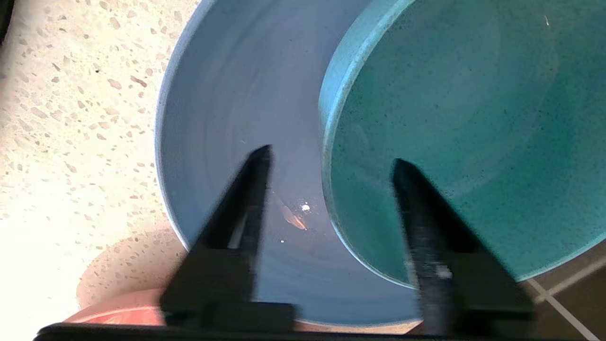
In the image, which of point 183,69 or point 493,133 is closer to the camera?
point 183,69

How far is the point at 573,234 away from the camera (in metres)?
0.118

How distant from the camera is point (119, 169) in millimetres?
143

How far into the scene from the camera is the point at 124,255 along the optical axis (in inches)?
6.45

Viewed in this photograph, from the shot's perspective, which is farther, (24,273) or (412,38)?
(24,273)

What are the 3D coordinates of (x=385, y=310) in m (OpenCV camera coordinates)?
(0.047, 0.077, 0.178)

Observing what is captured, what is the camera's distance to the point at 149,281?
17.3 cm

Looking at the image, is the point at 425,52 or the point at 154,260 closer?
the point at 425,52

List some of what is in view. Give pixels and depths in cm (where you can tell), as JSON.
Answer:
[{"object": "grey-blue plate", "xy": [236, 94]}, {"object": "teal bowl", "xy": [473, 118], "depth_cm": 14.4}]

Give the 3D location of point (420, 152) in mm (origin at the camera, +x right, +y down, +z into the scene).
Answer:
(56, -12, 149)

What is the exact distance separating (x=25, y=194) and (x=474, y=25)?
0.678ft

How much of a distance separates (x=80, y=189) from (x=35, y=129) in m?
0.031

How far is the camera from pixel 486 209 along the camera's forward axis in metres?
0.146

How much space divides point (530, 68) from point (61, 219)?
0.222 metres

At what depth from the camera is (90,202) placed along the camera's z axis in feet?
0.485

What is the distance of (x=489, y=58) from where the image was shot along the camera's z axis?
0.422 feet

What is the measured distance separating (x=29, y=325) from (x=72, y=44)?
171 millimetres

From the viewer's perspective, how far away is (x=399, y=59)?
0.410 ft
